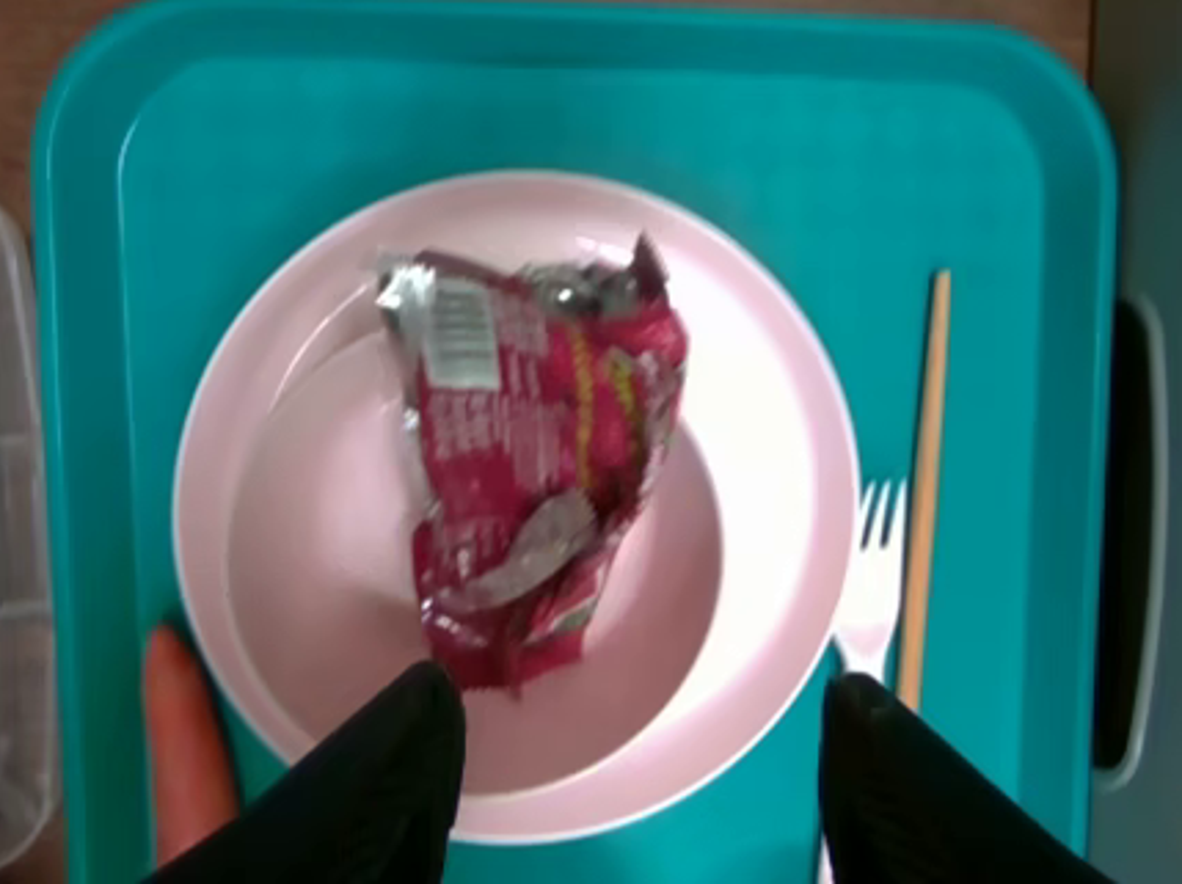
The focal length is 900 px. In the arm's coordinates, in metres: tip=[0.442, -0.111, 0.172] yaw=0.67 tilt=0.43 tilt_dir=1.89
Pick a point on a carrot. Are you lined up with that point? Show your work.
Carrot: at (191, 769)
Where the gripper would land: (560, 498)
Gap right in the picture: about -0.097 m
Gap up in the picture: about -0.079 m
Picture right, in the arm's axes = (cos(yaw), sin(yaw)) = (cos(0.67), sin(0.67)) = (0.784, 0.621)
Picture up, in the arm's axes = (-sin(yaw), cos(yaw)) = (-0.621, 0.784)
Move = gap right * picture right + gap up * picture up = -0.097 * (0.784, 0.621) + (-0.079) * (-0.621, 0.784) = (-0.027, -0.122) m
Target = tip + move = (0.442, -0.111) + (-0.027, -0.122) = (0.415, -0.233) m
Length of the move = sqrt((-0.027)^2 + (-0.122)^2) = 0.125 m
Lined up (within 0.02 m)? 0.125 >= 0.02, so no
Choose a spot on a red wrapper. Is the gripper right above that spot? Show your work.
Red wrapper: at (541, 348)
Where the gripper would land: (560, 498)
Gap right in the picture: about -0.006 m
Gap up in the picture: about 0.036 m
Picture right, in the arm's axes = (cos(yaw), sin(yaw)) = (cos(0.67), sin(0.67)) = (0.784, 0.621)
Picture up, in the arm's axes = (-sin(yaw), cos(yaw)) = (-0.621, 0.784)
Move = gap right * picture right + gap up * picture up = -0.006 * (0.784, 0.621) + 0.036 * (-0.621, 0.784) = (-0.027, 0.024) m
Target = tip + move = (0.442, -0.111) + (-0.027, 0.024) = (0.415, -0.087) m
Length of the move = sqrt((-0.027)^2 + 0.024^2) = 0.036 m
Lined up (within 0.02 m)? 0.036 >= 0.02, so no
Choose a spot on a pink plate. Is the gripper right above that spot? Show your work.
Pink plate: at (626, 728)
Where the gripper would land: (560, 498)
Gap right in the picture: about 0.018 m
Gap up in the picture: about -0.063 m
Picture right, in the arm's axes = (cos(yaw), sin(yaw)) = (cos(0.67), sin(0.67)) = (0.784, 0.621)
Picture up, in the arm's axes = (-sin(yaw), cos(yaw)) = (-0.621, 0.784)
Move = gap right * picture right + gap up * picture up = 0.018 * (0.784, 0.621) + (-0.063) * (-0.621, 0.784) = (0.053, -0.038) m
Target = tip + move = (0.442, -0.111) + (0.053, -0.038) = (0.495, -0.149) m
Length of the move = sqrt(0.053^2 + (-0.038)^2) = 0.065 m
Lined up (within 0.02 m)? 0.065 >= 0.02, so no
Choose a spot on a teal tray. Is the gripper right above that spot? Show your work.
Teal tray: at (883, 144)
Where the gripper would land: (560, 498)
Gap right in the picture: about 0.100 m
Gap up in the picture: about 0.098 m
Picture right, in the arm's axes = (cos(yaw), sin(yaw)) = (cos(0.67), sin(0.67)) = (0.784, 0.621)
Picture up, in the arm's axes = (-sin(yaw), cos(yaw)) = (-0.621, 0.784)
Move = gap right * picture right + gap up * picture up = 0.100 * (0.784, 0.621) + 0.098 * (-0.621, 0.784) = (0.018, 0.139) m
Target = tip + move = (0.442, -0.111) + (0.018, 0.139) = (0.460, 0.028) m
Length of the move = sqrt(0.018^2 + 0.139^2) = 0.140 m
Lined up (within 0.02 m)? 0.140 >= 0.02, so no
